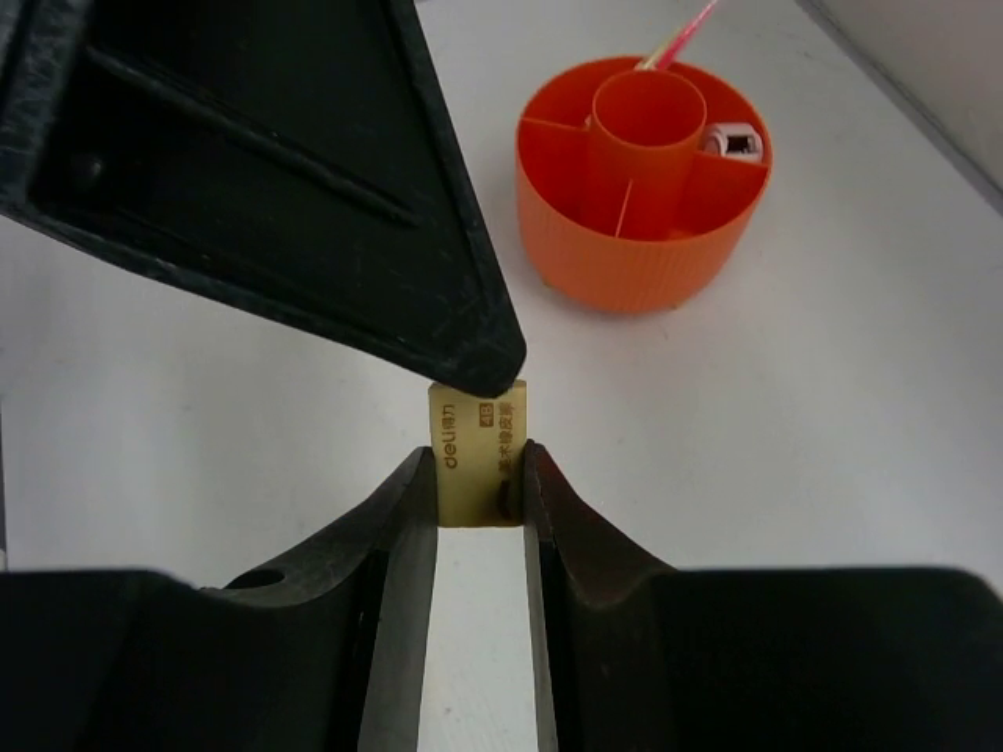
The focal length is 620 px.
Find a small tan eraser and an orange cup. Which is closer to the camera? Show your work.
Small tan eraser: at (478, 434), depth: about 13.9 cm
Orange cup: at (635, 251), depth: about 33.3 cm
Depths: 13.9 < 33.3
Answer: small tan eraser
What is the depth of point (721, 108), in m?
0.382
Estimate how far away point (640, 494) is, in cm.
36.4
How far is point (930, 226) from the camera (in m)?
0.442
